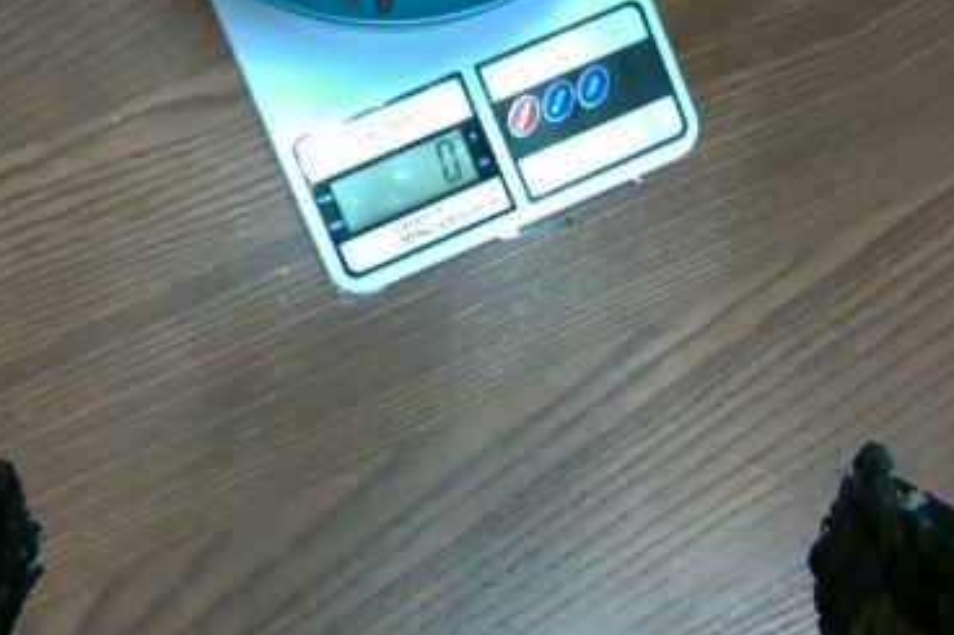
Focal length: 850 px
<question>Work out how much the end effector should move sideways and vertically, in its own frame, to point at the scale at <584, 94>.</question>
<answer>right: 0.053m / down: 0.028m</answer>
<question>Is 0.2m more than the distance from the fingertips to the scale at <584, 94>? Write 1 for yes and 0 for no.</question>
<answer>0</answer>
